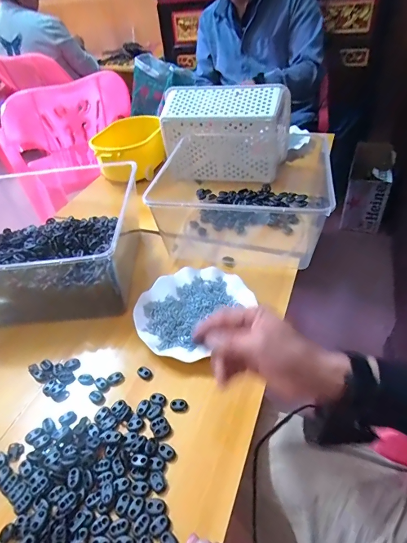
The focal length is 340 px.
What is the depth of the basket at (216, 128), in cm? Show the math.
Edges: (161, 132), (288, 132)
True span ≈ 30.8 cm
Span in the image = 288 - 161 = 127 px
Depth = focal length * true span / span in the image = 340 * 30.8 / 127 = 82.5 cm
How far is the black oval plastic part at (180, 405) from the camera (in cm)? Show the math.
Edges: (169, 406), (188, 406)
True span ≈ 2.4 cm
Span in the image = 188 - 169 = 19 px
Depth = focal length * true span / span in the image = 340 * 2.4 / 19 = 42.9 cm
